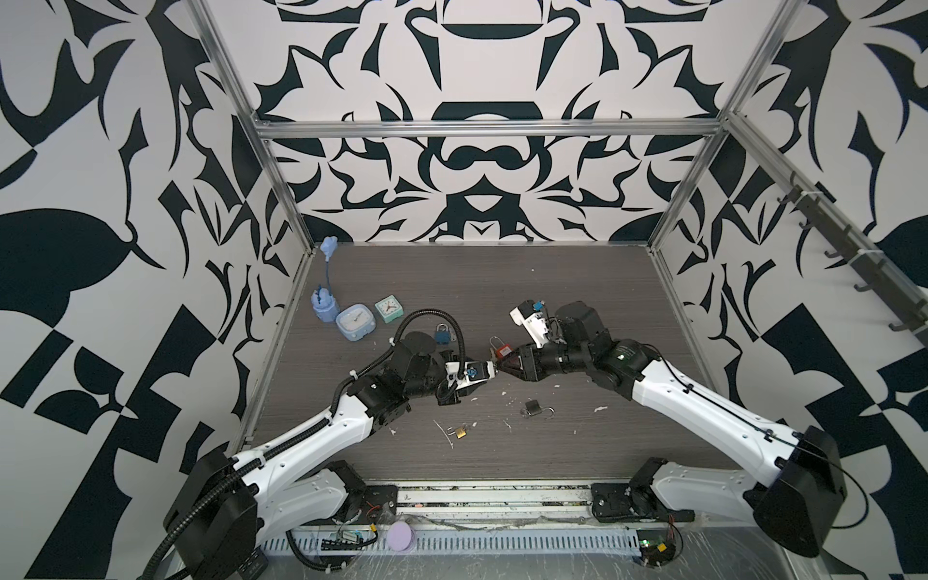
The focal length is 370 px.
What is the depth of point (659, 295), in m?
1.152
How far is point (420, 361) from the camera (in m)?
0.612
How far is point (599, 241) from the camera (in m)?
1.293
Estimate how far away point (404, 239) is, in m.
1.270
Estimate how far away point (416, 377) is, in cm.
62.7
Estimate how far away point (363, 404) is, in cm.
56.2
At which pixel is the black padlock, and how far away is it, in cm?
(533, 407), 88.5 cm
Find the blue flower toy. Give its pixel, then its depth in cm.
(326, 308), 99.9 cm
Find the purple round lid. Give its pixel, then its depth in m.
(398, 532), 0.645 m
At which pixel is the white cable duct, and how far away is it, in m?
(278, 543), 0.712 m
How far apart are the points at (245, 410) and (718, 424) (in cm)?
100.2
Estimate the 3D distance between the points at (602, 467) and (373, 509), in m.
0.494
